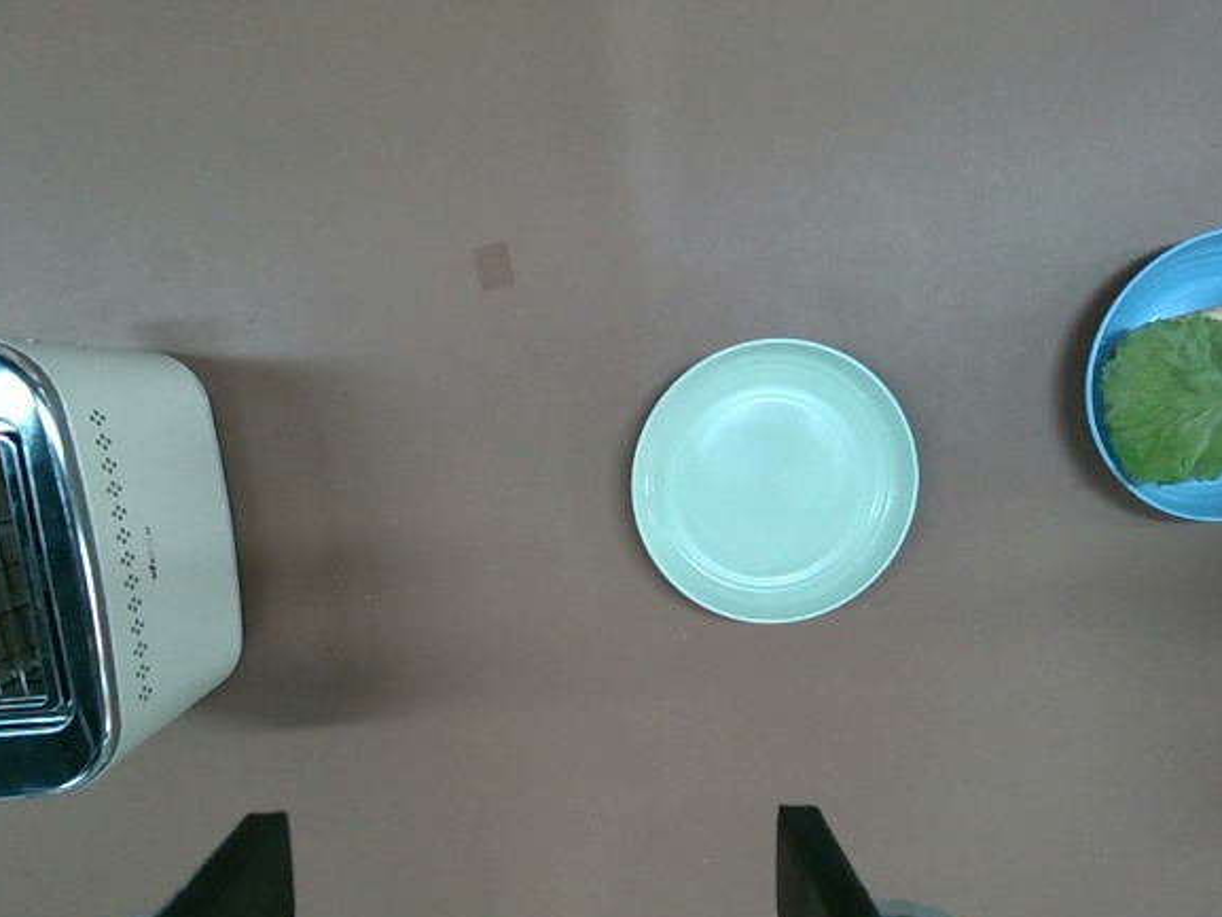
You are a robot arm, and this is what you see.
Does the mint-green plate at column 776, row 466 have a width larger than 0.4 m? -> no
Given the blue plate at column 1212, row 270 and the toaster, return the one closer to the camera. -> toaster
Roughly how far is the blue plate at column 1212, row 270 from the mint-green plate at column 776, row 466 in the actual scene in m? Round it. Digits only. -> 0.33
